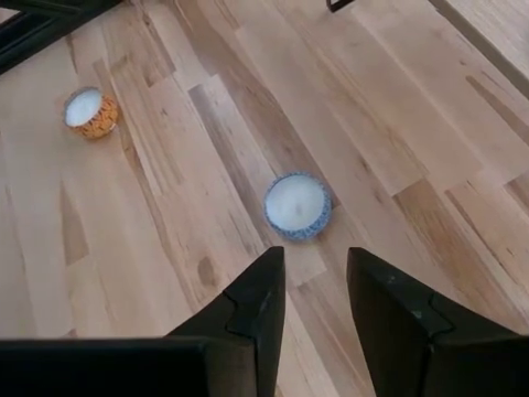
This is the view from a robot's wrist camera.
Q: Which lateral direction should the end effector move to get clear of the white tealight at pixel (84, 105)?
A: Right
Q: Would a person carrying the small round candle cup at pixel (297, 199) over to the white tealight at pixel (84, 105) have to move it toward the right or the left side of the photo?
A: Left
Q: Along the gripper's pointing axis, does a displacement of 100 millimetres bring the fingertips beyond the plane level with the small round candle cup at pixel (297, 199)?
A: No
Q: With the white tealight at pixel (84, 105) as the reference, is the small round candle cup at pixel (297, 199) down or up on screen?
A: Down
